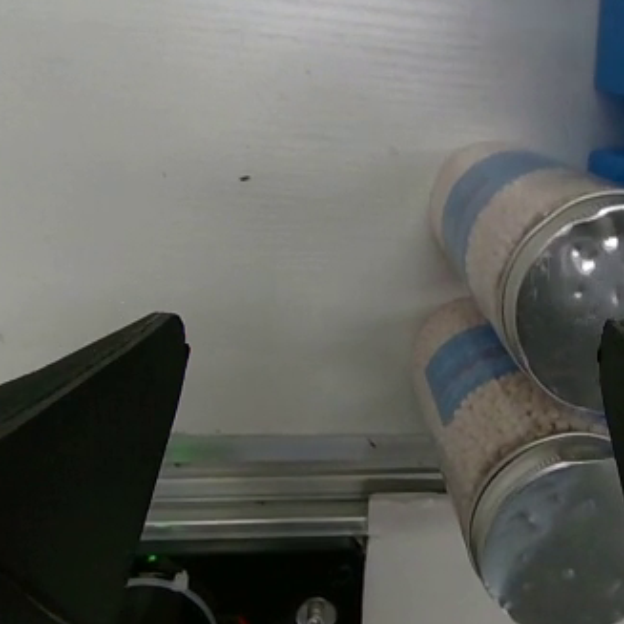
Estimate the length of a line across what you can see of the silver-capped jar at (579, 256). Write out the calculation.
Physical span ≈ 5.5 cm
Opposite edges: (534, 379), (606, 183)
Span in the image = √((606 - 534)² + (379 - 183)²) = 209 px
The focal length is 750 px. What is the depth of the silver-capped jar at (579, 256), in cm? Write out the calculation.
Distance = focal length × physical span / span in the image = 750 × 5.5 / 209 = 19.7 cm
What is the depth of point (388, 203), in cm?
32.9
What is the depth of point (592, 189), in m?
0.20
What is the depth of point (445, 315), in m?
0.33
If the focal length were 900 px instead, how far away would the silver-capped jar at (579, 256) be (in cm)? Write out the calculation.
Distance = focal length × physical span / span in the image = 900 × 5.5 / 209 = 23.7 cm
